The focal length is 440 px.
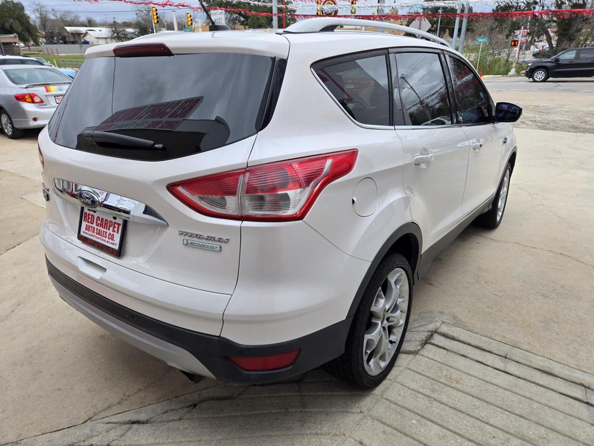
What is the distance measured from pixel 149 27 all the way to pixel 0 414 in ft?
190

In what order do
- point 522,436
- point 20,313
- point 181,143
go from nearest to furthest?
1. point 181,143
2. point 522,436
3. point 20,313

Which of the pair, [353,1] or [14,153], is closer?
[14,153]

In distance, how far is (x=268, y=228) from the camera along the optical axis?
1629 millimetres

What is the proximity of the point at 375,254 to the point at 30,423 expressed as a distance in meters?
1.92

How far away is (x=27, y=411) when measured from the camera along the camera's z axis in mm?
2291

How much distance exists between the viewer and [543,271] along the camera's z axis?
3709mm

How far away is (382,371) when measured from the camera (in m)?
2.38

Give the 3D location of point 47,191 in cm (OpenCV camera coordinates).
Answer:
(-134, -17, 237)

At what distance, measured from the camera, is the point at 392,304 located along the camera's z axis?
2.37 meters

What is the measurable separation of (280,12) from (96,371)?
19509mm

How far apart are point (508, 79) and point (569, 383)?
30.0m

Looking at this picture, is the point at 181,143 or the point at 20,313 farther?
the point at 20,313

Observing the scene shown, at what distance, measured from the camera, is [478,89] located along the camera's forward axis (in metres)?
3.76

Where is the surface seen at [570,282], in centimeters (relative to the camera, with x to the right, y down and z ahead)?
(219, 48, 353)

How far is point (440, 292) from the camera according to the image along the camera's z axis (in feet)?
11.2

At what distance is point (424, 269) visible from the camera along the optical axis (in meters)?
2.85

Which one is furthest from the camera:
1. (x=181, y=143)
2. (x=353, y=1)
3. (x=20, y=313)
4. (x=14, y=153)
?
(x=353, y=1)

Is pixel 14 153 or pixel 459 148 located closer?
pixel 459 148

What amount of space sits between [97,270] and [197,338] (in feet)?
2.15

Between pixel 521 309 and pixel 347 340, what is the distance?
1.75 m

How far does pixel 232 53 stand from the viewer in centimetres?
182

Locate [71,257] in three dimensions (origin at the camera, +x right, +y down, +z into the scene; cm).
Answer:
(-110, 17, 216)
